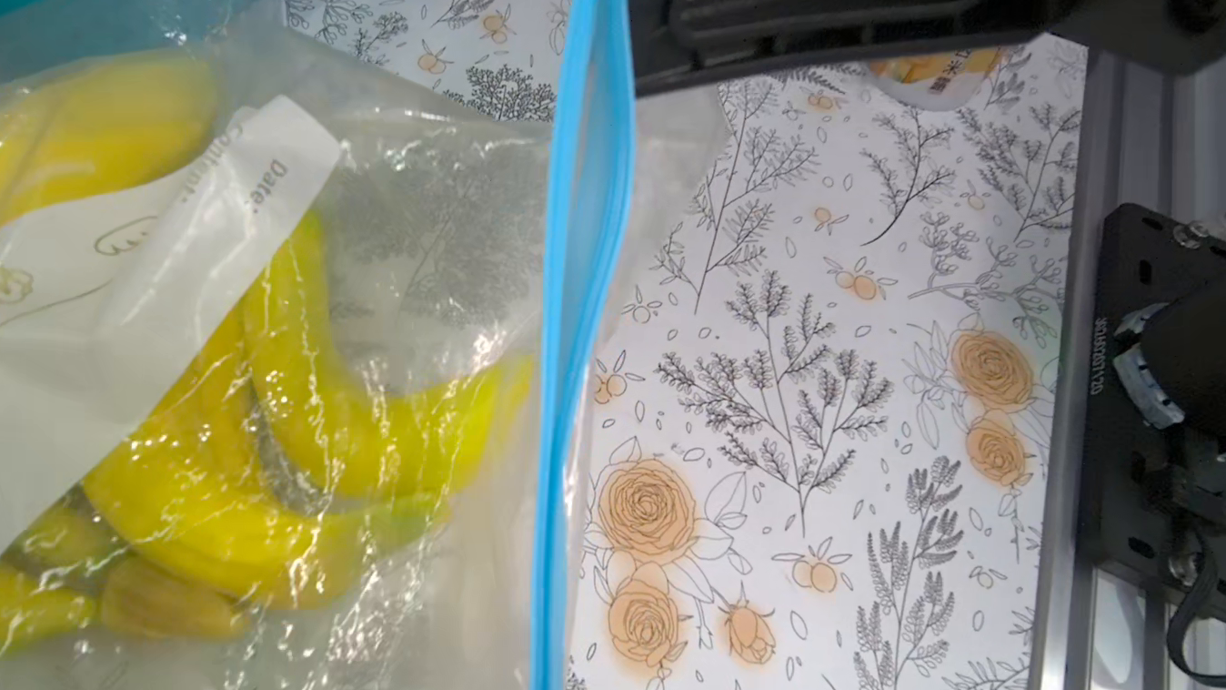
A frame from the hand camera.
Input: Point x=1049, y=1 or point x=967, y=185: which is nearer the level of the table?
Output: Point x=967, y=185.
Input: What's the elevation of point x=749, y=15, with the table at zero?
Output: 16.2 cm.
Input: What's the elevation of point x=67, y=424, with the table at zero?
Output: 8.1 cm.
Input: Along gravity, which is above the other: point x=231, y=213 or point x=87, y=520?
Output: Point x=231, y=213.
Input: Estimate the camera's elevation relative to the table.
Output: 22.7 cm.
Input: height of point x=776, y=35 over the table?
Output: 15.9 cm.
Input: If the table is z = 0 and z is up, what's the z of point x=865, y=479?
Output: 0.0 cm.
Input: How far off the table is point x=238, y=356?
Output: 6.9 cm.
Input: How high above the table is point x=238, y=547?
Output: 5.6 cm.
